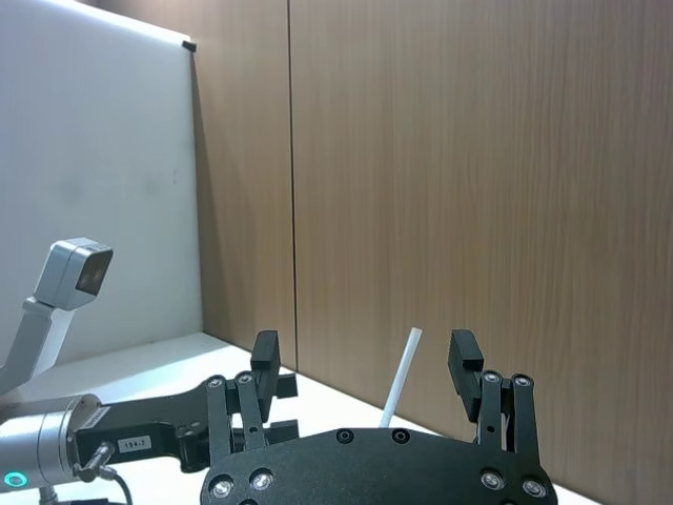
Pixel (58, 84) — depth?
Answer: around 73.3 cm
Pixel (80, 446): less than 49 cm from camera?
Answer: yep
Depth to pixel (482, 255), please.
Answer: around 48.4 cm
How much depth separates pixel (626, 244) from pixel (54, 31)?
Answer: around 34.6 cm
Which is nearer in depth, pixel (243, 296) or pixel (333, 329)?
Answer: pixel (333, 329)
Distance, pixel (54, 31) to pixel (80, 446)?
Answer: around 76.5 cm
